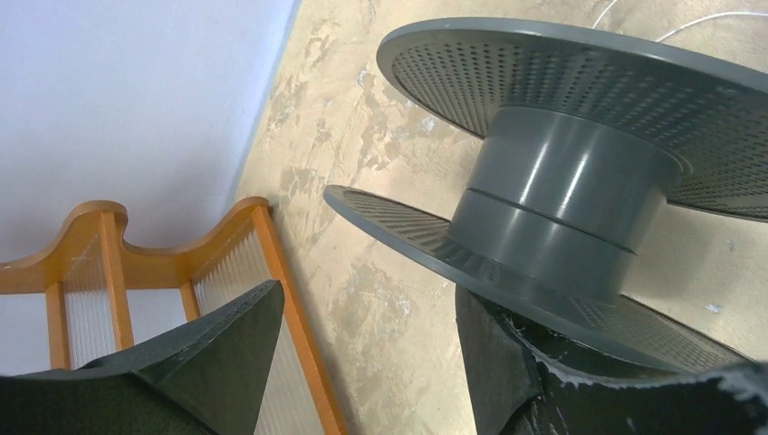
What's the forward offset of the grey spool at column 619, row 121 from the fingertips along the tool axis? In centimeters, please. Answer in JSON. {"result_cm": 1.2}
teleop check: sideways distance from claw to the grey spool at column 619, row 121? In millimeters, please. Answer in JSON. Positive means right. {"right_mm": 72}
